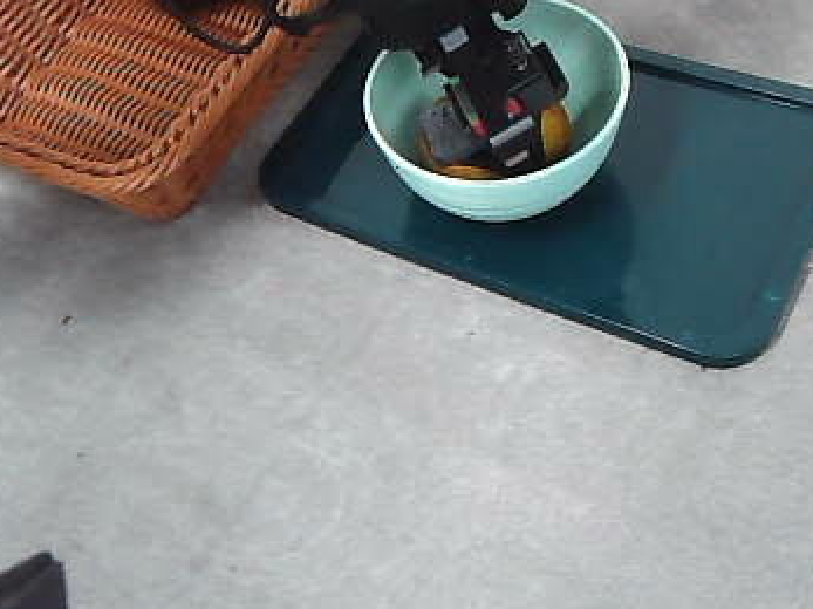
- For the gripper to distance itself from the dark teal plate near (680, 254), does it need to move left or right?
- left
- Up or down in the image: which way must the dark teal plate near (680, 254) move to reach the teal bowl near (591, 55)?
- up
- Does the gripper lie to the right of the teal bowl near (591, 55) in the frame?
- no
- would the gripper's fingertips end up beyond the dark teal plate near (680, 254) after going 50 cm forward?
- yes
